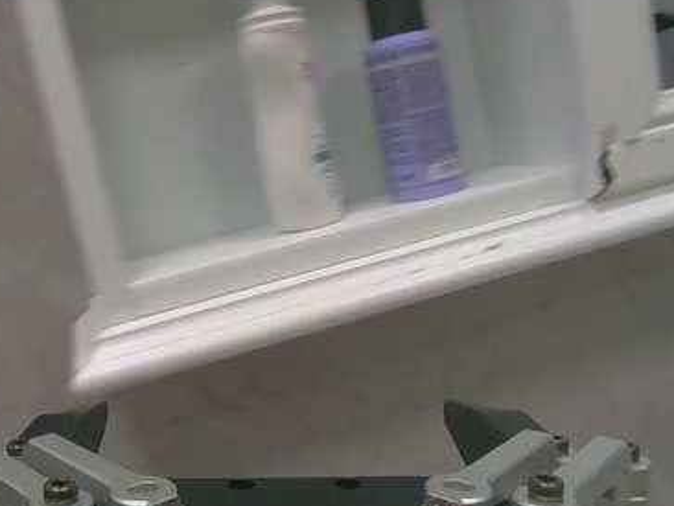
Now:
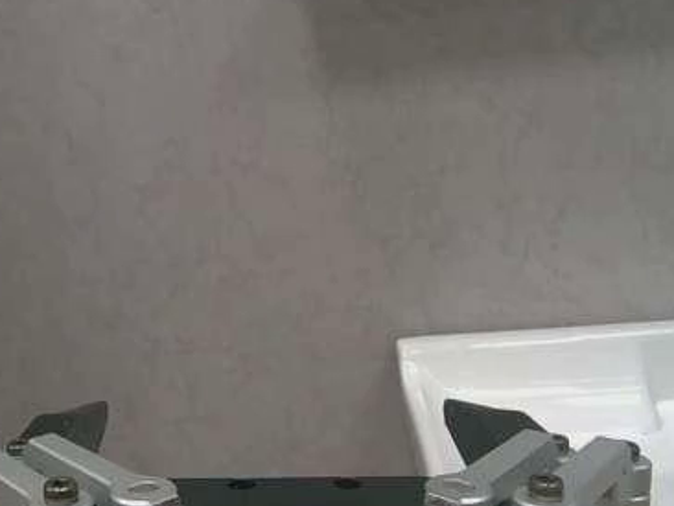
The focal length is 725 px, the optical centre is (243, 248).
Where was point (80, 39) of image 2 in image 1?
out of view
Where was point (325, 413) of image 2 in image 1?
out of view
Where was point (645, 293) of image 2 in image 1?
out of view
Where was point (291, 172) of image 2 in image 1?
out of view
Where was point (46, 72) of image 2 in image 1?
out of view
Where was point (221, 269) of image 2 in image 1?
out of view
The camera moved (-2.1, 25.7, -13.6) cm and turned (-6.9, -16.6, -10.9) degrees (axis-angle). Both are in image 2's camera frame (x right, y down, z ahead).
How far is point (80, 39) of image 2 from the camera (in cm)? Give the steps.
Match in image 1: out of view, so can't triangulate
Estimated depth: about 8.9 cm
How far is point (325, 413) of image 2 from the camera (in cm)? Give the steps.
Match in image 1: out of view, so can't triangulate
Estimated depth: about 9.8 cm
